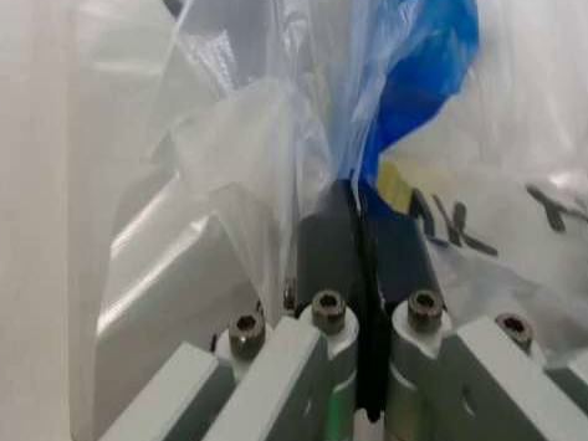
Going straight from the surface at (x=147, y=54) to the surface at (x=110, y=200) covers 61 mm.
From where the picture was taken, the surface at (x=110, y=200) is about 216 mm away.
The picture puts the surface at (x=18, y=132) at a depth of 215 mm.
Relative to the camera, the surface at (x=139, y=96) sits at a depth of 201 mm.
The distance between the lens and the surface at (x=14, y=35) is 197 mm.
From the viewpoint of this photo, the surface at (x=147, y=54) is 197 mm away.
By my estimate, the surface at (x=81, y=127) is 208 mm from the camera.
